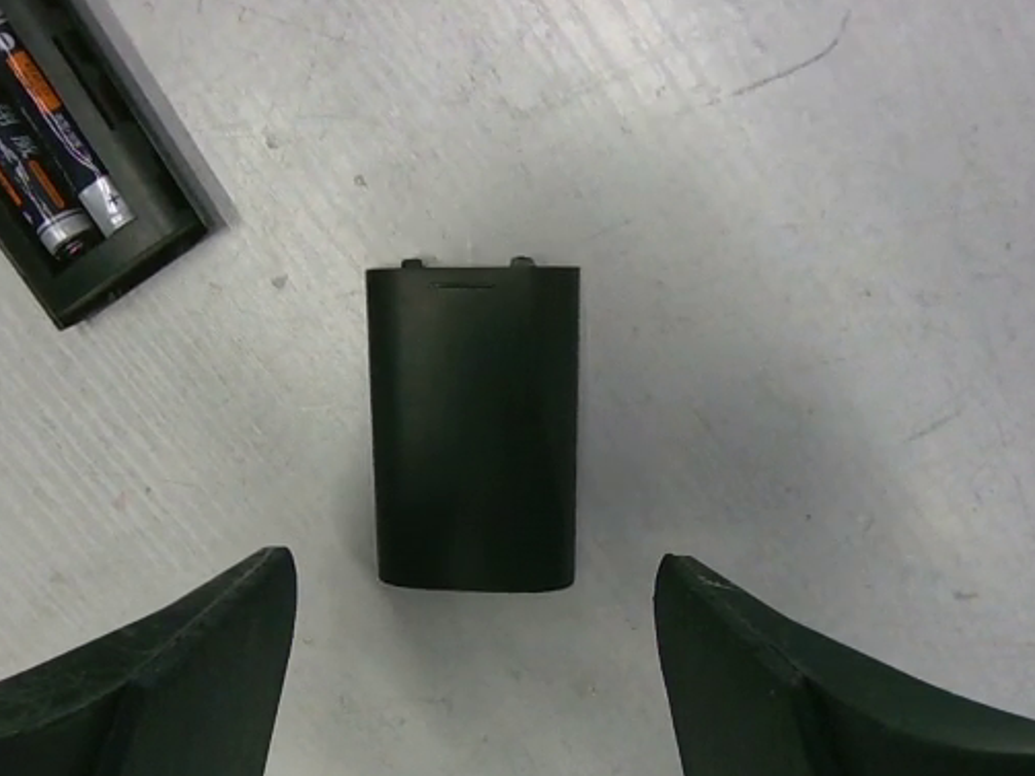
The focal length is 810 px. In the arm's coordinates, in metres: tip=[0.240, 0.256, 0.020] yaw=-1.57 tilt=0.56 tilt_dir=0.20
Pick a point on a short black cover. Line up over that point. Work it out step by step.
Short black cover: at (472, 425)
Going straight down, the gripper lands at: (476, 558)
Gap right in the image ≈ -0.001 m
Gap up in the image ≈ 0.025 m
Image right, in the arm's axes = (cos(yaw), sin(yaw)) = (cos(-1.57), sin(-1.57)) = (0.001, -1.000)
Image up, in the arm's axes = (-sin(yaw), cos(yaw)) = (1.000, 0.001)
Move = gap right * image right + gap up * image up = -0.001 * (0.001, -1.000) + 0.025 * (1.000, 0.001) = (0.025, 0.001) m
New position = tip + move = (0.240, 0.256) + (0.025, 0.001) = (0.265, 0.257) m
Distance to move = sqrt(0.025^2 + 0.001^2) = 0.025 m
Lined up before the move (within 0.02 m)? 0.025 >= 0.02, so no
